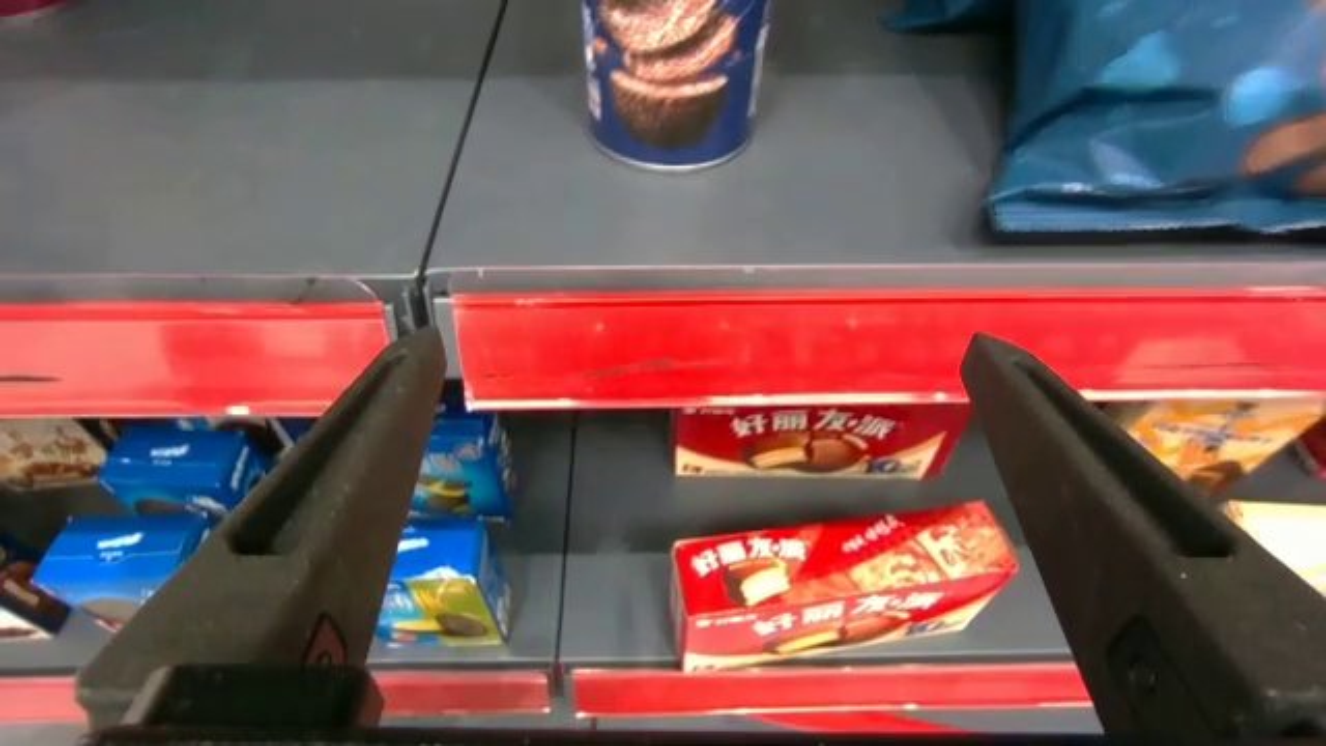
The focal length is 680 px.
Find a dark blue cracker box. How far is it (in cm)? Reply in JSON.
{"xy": [177, 469], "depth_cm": 52.3}
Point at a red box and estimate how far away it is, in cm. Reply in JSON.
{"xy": [867, 581], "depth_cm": 47.9}
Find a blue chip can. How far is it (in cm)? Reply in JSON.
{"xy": [674, 50], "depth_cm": 22.6}
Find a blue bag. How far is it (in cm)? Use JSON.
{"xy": [1167, 131], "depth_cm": 19.6}
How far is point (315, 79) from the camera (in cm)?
28.4
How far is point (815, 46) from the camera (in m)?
0.313
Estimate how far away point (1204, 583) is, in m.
0.072
